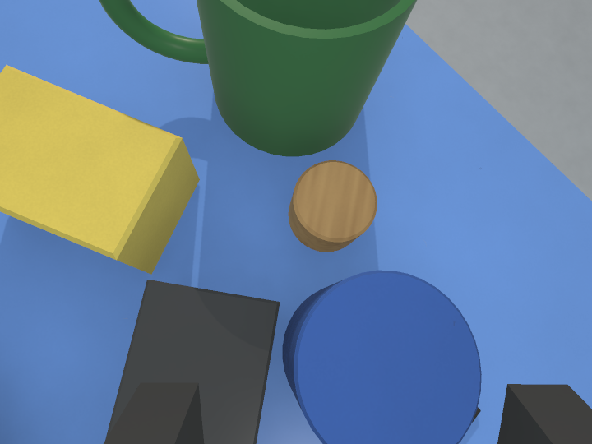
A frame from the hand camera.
Question: What's the left-right, up-down, front-back correction to get the jaws on the block at (90,171)? Use inches. Spell it out.
Answer: left by three inches, up by two inches and forward by two inches

Question: How far should the end effector advance along its axis to be level with the cylinder at (383,362)? Use inches. Spell it out.
Answer: one inch

Question: For the next grasp on the block at (204,354), shift left or shift right?
Answer: left

Question: Tell me if the tool tip is pointed at the mug with no more than 1 inch of miss. Yes or no?
Answer: no

Question: how far forward along the gripper's pointing direction is the mug relative to the finger tips
Use inches. Spell it out.
Answer: two inches

Question: What move do the gripper fingers need, in their own frame, to reach the surface at (575,247)? Use inches. Spell it out.
Answer: right by five inches, up by zero inches and forward by four inches

Question: gripper to the surface at (164,181) move?? left right up down fwd back
Use inches. Spell it out.
Answer: left by two inches, up by two inches and forward by two inches

